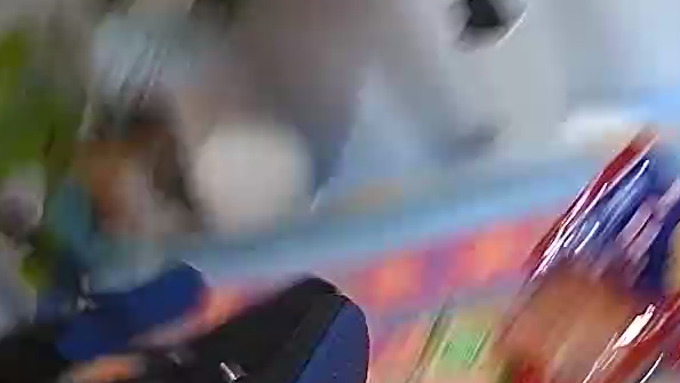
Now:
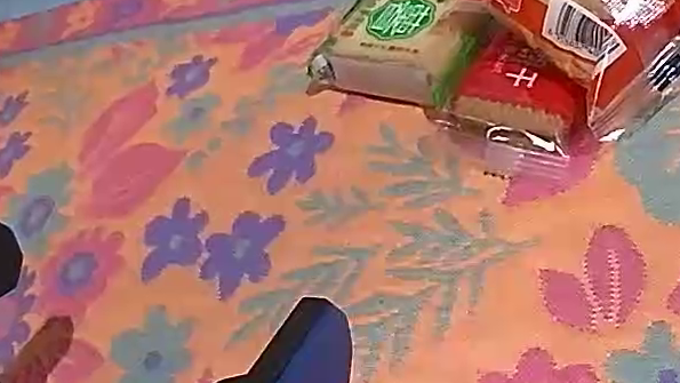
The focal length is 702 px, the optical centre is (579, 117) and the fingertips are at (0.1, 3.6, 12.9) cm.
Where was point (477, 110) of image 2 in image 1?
out of view
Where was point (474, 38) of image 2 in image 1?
[509, 370]
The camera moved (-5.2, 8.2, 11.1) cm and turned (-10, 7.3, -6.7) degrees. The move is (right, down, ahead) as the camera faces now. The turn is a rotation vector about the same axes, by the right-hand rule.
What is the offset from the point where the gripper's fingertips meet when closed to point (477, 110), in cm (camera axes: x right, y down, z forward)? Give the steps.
In image 1: out of view, so can't triangulate
Estimated depth ≈ 20.6 cm
Right of the camera = (x - centre x) * depth / focal length = (477 - 579) * 20.6 / 702 = -3.0 cm
Down from the camera = (y - centre y) * depth / focal length = (110 - 117) * 20.6 / 702 = -0.2 cm
Offset = (right, down, depth) - fingertips = (-3.0, -0.2, 20.6) - (0.1, 3.6, 12.9) = (-3.1, -3.8, 7.7) cm
Between the fingers? no
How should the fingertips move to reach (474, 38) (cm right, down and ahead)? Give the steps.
In image 1: (509, 370)
Lens distortion: too large to triangulate
Estimated depth ≈ 22.4 cm
Right of the camera = (x - centre x) * depth / focal length = (474 - 579) * 22.4 / 702 = -3.4 cm
Down from the camera = (y - centre y) * depth / focal length = (38 - 117) * 22.4 / 702 = -2.5 cm
Offset = (right, down, depth) - fingertips = (-3.4, -2.5, 22.4) - (0.1, 3.6, 12.9) = (-3.5, -6.1, 9.5) cm
Between the fingers? no
